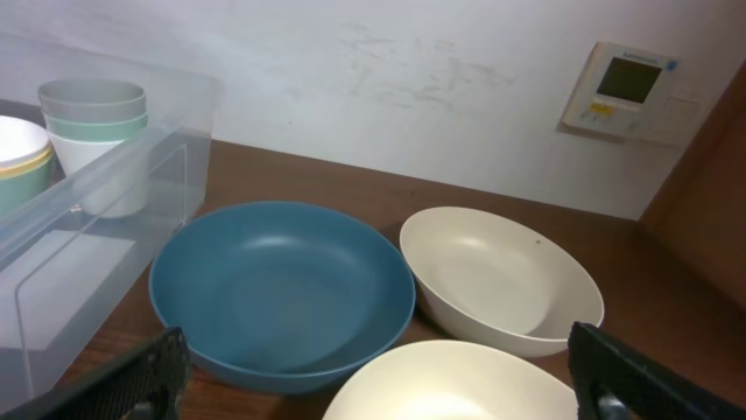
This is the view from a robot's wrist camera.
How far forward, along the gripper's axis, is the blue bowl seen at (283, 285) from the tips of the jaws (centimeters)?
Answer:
The blue bowl seen at (283, 285) is 21.2 centimeters ahead.
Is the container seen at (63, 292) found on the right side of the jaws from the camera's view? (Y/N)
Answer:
N
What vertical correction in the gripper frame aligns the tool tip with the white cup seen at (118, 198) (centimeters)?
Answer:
The TCP, moving up or down in the gripper's own frame to center on the white cup seen at (118, 198), needs to go 2.3 centimeters down.
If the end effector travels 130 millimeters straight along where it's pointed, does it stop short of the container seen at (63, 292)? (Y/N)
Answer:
N
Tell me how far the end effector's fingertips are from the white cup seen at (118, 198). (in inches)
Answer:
Around 8.7 inches to the white cup seen at (118, 198).
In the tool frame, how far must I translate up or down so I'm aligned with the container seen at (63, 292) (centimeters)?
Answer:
The up/down offset of the container seen at (63, 292) from the tool axis, in the tool frame, is 6.2 centimeters down.
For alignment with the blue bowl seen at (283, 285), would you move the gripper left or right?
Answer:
I'd say left.
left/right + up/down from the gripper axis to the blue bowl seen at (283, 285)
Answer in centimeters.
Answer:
In gripper coordinates, pointing the fingers straight at the blue bowl seen at (283, 285) calls for a shift of 7.9 centimeters to the left and 13.5 centimeters down.
